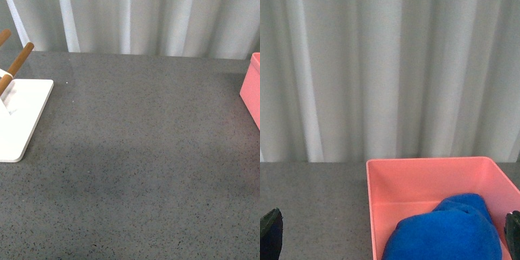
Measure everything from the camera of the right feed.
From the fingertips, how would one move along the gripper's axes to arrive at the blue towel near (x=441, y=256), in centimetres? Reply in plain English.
Travel 8.7 centimetres right, 21.5 centimetres down and 16.2 centimetres forward.

